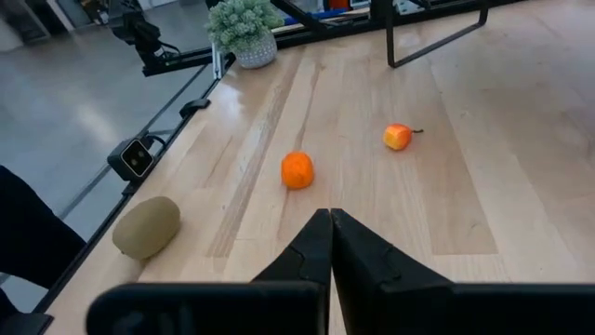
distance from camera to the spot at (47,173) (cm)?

238.7 centimetres.

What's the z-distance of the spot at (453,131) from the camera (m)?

0.349 metres.

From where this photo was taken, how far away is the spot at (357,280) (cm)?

7.0 centimetres.

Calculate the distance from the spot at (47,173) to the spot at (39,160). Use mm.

348 millimetres.

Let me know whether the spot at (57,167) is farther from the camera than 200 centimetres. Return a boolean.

True

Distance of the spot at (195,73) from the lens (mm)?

3352 millimetres.

